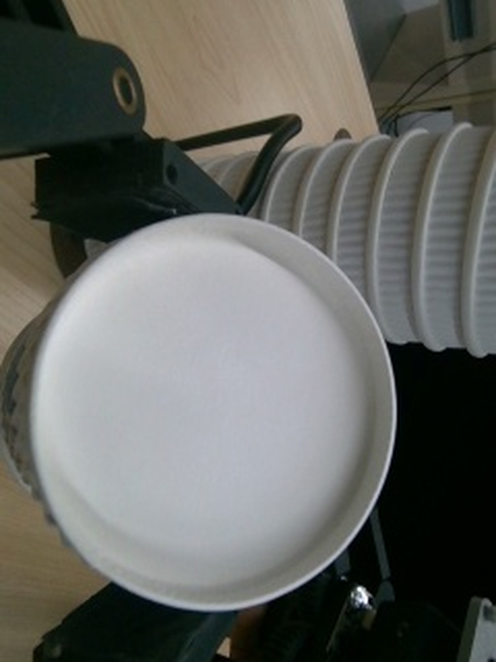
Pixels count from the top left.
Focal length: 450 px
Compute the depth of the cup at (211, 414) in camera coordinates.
about 7.5 cm
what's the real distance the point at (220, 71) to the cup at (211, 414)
about 31.6 cm
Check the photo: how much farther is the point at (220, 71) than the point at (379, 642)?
about 16.5 cm
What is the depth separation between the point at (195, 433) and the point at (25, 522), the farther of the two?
about 17.6 cm
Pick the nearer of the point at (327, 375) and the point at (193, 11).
the point at (327, 375)
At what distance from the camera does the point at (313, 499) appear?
about 7.7 cm
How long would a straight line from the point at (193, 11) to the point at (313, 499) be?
about 32.5 cm
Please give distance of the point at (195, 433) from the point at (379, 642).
about 14.3 cm
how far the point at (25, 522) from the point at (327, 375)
about 24.2 cm
